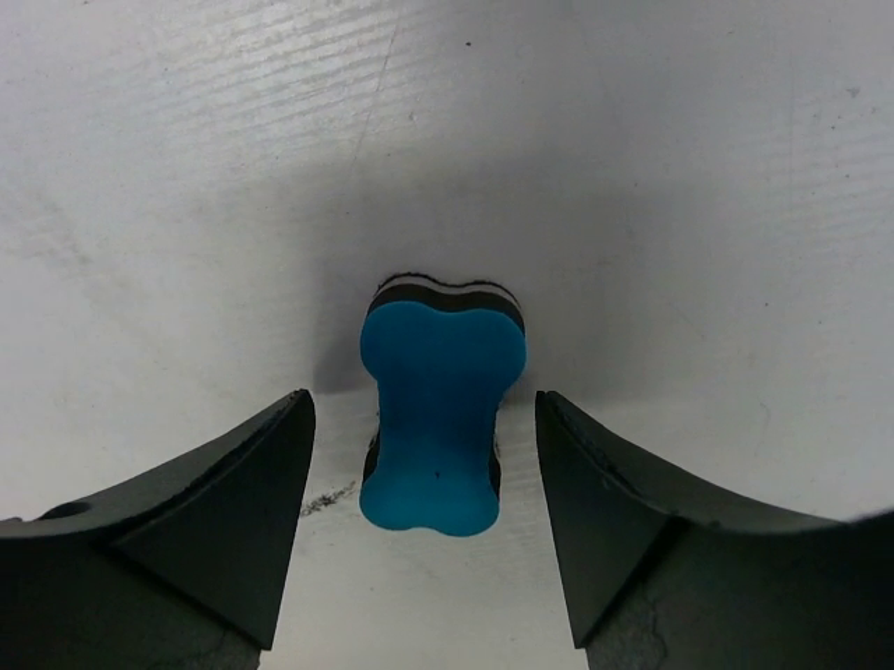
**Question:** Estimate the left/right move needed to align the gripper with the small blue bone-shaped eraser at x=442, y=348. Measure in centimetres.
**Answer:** right 0.5 cm

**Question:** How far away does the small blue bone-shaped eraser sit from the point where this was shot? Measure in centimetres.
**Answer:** 12.8 cm

